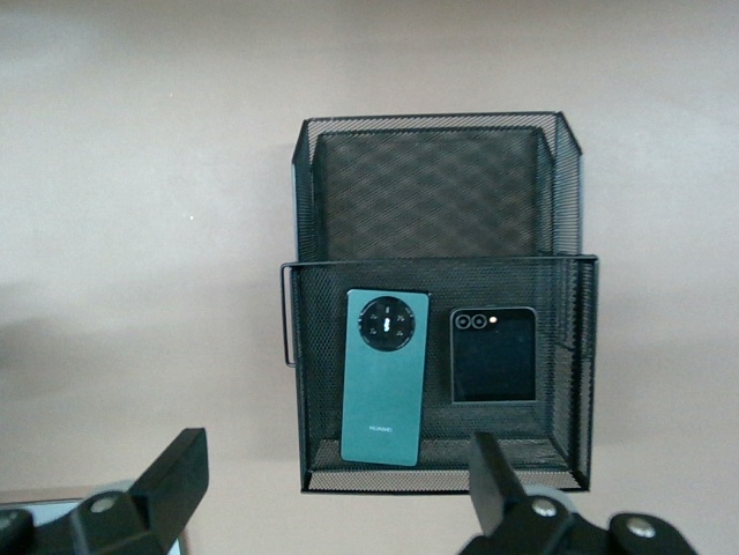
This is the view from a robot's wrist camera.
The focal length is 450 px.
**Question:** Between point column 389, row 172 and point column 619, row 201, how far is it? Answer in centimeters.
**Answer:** 25.7

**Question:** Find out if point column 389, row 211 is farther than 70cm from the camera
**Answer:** no

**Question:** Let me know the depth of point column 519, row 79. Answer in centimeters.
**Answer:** 48.2

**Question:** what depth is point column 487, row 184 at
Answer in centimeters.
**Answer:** 49.3

